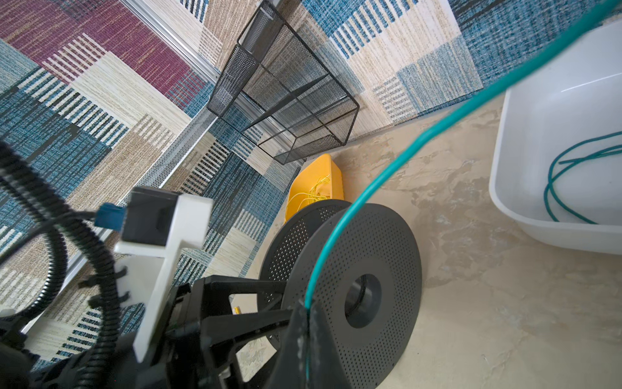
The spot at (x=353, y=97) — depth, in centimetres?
58.9 cm
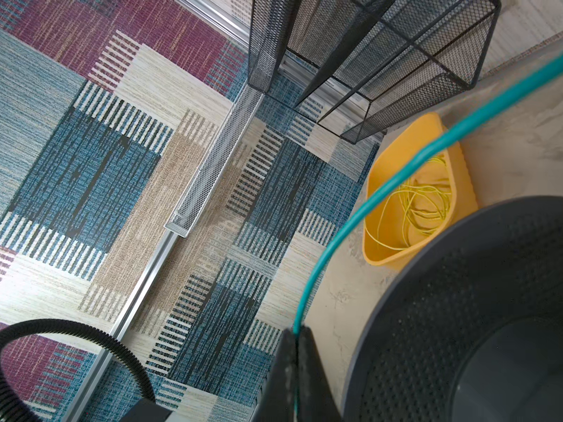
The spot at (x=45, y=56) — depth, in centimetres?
57.2 cm
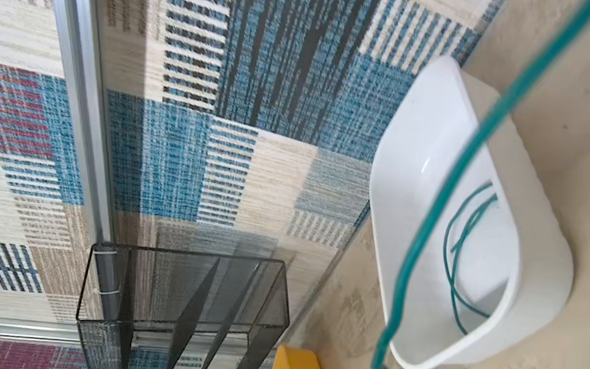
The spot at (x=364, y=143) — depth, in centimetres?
55.3 cm
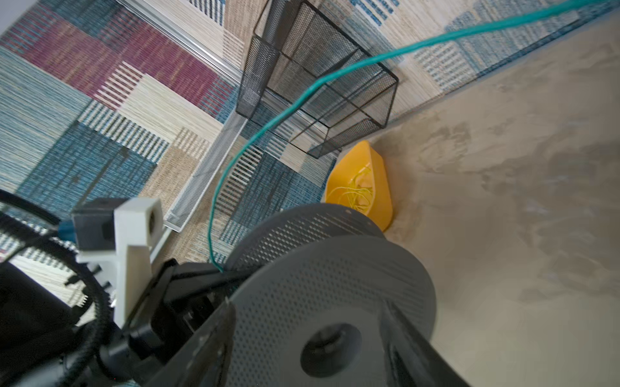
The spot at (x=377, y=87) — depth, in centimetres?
53.1 cm
